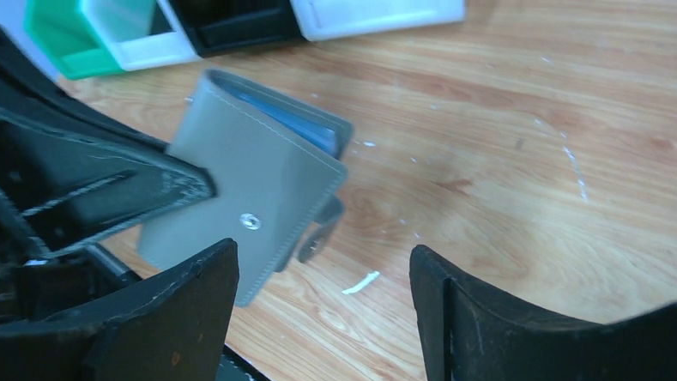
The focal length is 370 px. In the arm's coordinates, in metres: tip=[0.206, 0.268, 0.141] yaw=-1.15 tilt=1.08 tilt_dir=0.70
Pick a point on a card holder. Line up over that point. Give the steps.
Card holder: pixel (279, 178)
Spot straight below the gripper: (414, 250)
Error right in the image ≈ -0.028 m
Error up in the image ≈ 0.033 m
Image right, in the arm's axes = (cos(yaw), sin(yaw)) = (cos(-1.15), sin(-1.15)) = (0.408, -0.913)
Image up, in the arm's axes = (-sin(yaw), cos(yaw)) = (0.913, 0.408)
Move = error right * image right + error up * image up = -0.028 * (0.408, -0.913) + 0.033 * (0.913, 0.408) = (0.019, 0.039) m
Target = tip + move = (0.206, 0.268) + (0.019, 0.039) = (0.225, 0.307) m
Distance to move = sqrt(0.019^2 + 0.039^2) = 0.043 m
Lined up to begin with (within 0.02 m)? 0.043 >= 0.02, so no
